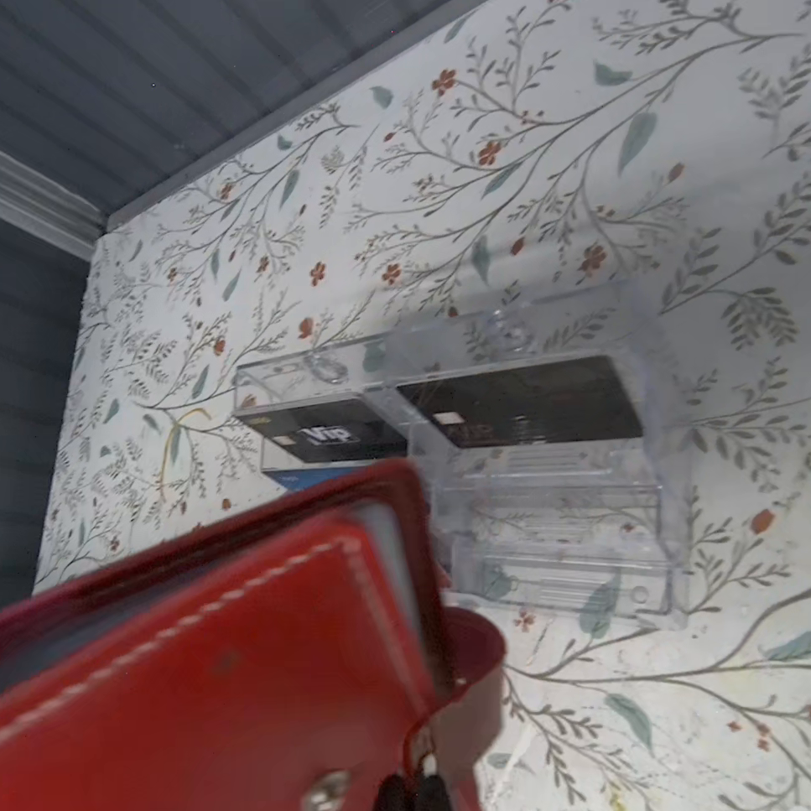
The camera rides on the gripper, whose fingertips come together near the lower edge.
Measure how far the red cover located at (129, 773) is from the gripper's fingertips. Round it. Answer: 0.04 meters
